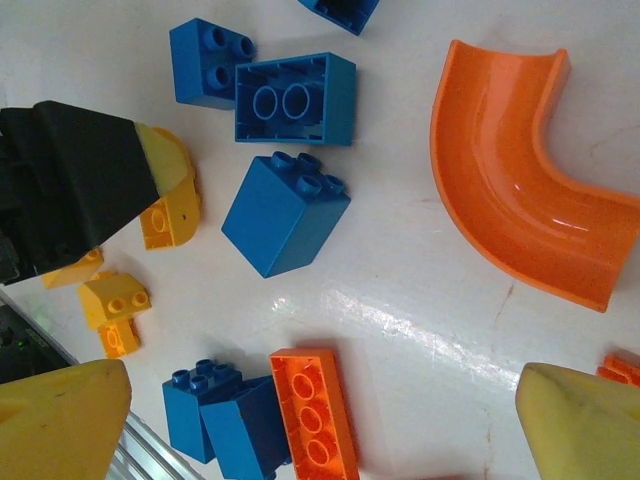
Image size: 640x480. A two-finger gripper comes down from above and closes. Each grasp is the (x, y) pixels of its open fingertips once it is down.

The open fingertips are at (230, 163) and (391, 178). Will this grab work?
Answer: Yes

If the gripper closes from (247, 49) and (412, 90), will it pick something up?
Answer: No

